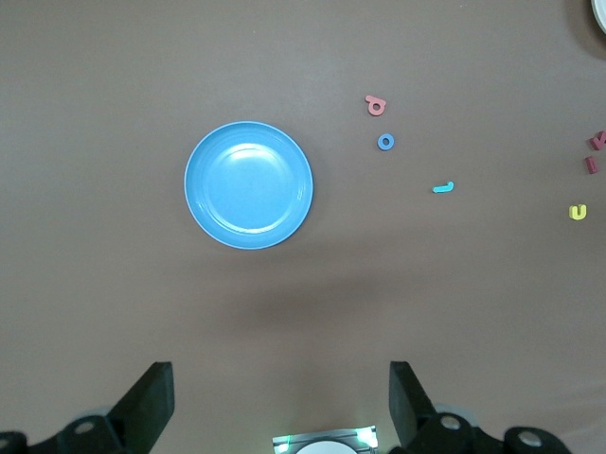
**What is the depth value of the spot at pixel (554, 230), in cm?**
61 cm

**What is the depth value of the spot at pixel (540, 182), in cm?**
59 cm

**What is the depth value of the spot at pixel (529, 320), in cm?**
64 cm

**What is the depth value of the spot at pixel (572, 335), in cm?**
65 cm

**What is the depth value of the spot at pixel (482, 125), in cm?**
57 cm

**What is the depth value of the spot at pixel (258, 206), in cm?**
59 cm

